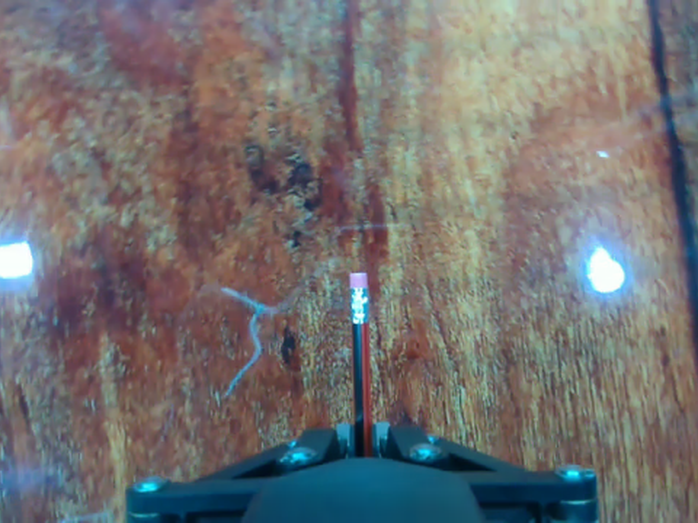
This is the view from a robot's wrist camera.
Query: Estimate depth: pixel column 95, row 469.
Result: Roughly 33.6 centimeters
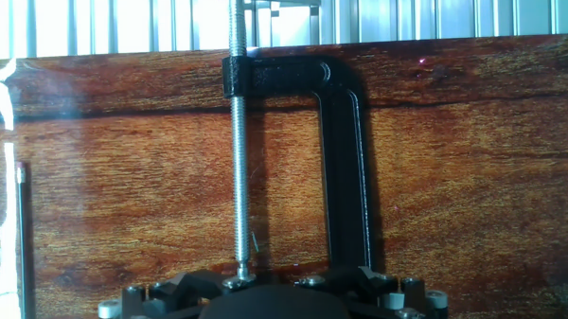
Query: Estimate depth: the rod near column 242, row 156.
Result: Roughly 40.4 centimeters
